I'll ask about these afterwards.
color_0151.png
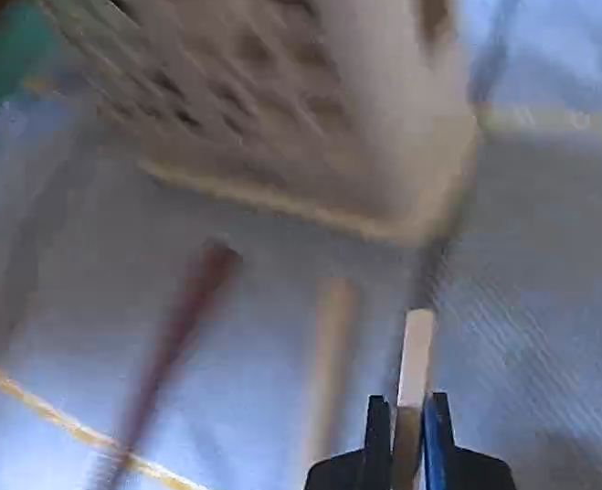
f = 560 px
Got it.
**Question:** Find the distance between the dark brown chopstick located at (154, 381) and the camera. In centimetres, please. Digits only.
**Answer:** 18.9

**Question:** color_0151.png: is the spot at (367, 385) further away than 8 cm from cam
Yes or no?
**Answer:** yes

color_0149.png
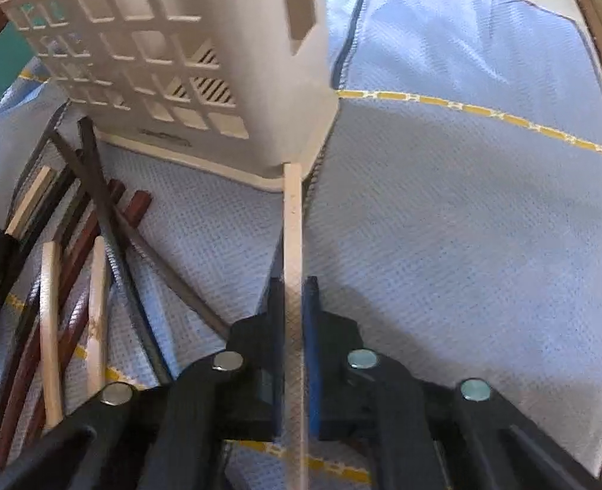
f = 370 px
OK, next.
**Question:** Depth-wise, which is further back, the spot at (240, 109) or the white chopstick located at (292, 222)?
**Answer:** white chopstick located at (292, 222)

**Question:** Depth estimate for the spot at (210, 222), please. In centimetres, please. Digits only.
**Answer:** 14.9

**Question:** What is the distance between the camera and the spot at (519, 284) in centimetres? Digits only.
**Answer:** 12.2

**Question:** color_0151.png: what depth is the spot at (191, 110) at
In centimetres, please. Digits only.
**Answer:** 18.4

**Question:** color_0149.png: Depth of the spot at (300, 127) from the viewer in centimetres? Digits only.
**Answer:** 13.6

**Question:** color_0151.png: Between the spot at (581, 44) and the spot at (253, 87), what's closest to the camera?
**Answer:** spot at (253, 87)

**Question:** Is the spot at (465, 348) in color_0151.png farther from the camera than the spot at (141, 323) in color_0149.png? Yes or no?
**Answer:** yes

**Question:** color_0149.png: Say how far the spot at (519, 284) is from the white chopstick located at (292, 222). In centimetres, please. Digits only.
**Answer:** 9.1

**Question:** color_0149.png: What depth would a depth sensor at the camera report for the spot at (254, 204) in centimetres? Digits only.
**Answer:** 15.0

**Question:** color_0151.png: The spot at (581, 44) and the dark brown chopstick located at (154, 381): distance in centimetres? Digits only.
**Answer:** 22.3

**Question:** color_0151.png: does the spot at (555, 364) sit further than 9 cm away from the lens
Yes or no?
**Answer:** yes

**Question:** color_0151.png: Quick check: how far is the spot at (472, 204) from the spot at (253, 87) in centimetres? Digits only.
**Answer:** 8.6

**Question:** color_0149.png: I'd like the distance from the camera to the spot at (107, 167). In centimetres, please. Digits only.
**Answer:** 16.7

